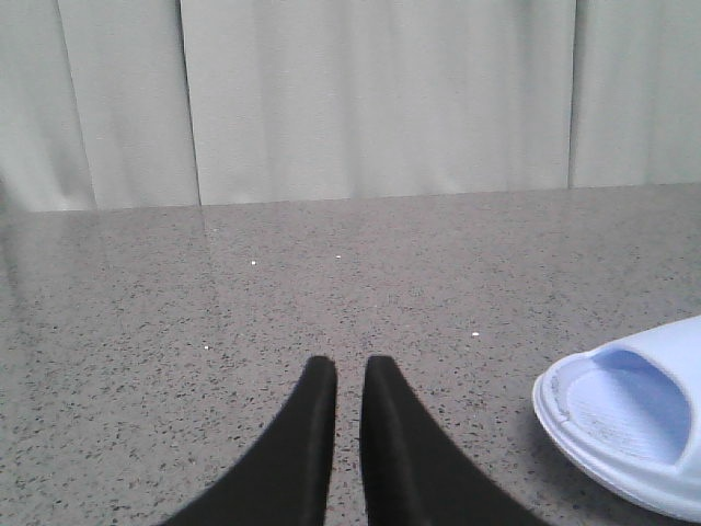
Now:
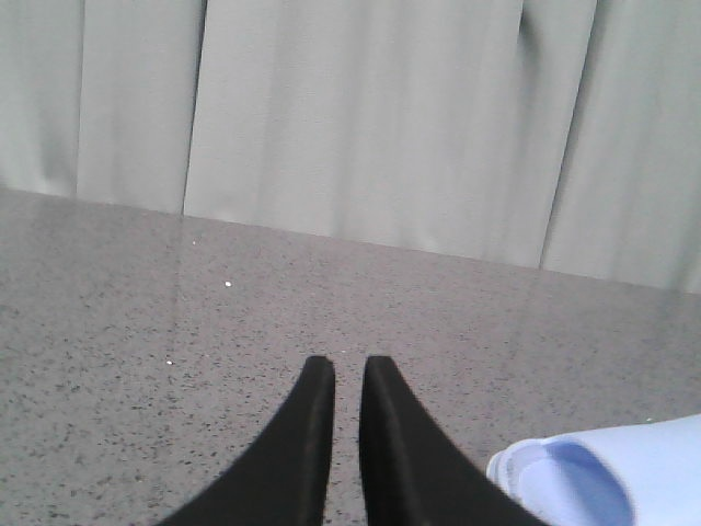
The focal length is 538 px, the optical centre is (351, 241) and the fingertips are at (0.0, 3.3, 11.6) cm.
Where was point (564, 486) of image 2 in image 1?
[618, 393]
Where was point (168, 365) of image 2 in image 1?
[205, 350]
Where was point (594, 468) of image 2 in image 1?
[647, 371]
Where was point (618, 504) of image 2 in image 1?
[678, 402]
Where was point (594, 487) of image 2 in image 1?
[650, 389]
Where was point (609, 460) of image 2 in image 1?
[661, 362]
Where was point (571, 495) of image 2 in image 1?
[627, 401]
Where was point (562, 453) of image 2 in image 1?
[610, 361]
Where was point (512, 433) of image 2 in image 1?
[559, 353]
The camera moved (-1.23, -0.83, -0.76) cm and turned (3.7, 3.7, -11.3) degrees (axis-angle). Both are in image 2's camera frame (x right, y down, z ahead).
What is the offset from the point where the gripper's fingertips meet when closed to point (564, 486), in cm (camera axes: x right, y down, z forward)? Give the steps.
Match in image 1: (618, 393)
Lens distortion: small
Without the rotation = (618, 393) rotated by (-3.7, -3.7, 11.3) degrees = (544, 473)
Disparity in x = 544 - 564 = -20 px
Pixels from centre = 544 - 351 = 193 px
Depth = (focal length · move right - pixels from centre · move ahead) / disparity = (538 · (-1.23) - 193 · (-0.76)) / (-20) = (-661.74 - (-146.68)) / (-20) = -515.06 / (-20) = 25.8 cm
Right of the camera ≈ 10.1 cm
Down from the camera ≈ 11.6 cm
Offset = (right, down, depth) - fingertips = (10.1, 11.6, 25.8) - (0.0, 3.3, 11.6) = (10.1, 8.3, 14.2) cm
Between the fingers? no
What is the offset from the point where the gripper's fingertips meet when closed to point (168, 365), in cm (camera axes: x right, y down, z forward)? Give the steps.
Match in image 1: (205, 350)
Lens distortion: small
Without the rotation = (205, 350) rotated by (-3.7, -3.7, 11.3) degrees = (142, 354)
Disparity in x = 142 - 168 = -26 px
Pixels from centre = 142 - 351 = -209 px
Depth = (focal length · move right - pixels from centre · move ahead) / disparity = (538 · (-1.23) - (-209) · (-0.76)) / (-26) = (-661.74 - 158.84) / (-26) = -820.58 / (-26) = 31.6 cm
Right of the camera = (x - centre x) · depth / focal length = (168 - 351) · 31.6 / 538 = -10.7 cm
Down from the camera = (y - centre y) · depth / focal length = (365 - 241) · 31.6 / 538 = 7.3 cm
Offset = (right, down, depth) - fingertips = (-10.7, 7.3, 31.6) - (0.0, 3.3, 11.6) = (-10.7, 4.0, 20.0) cm
Between the fingers? no
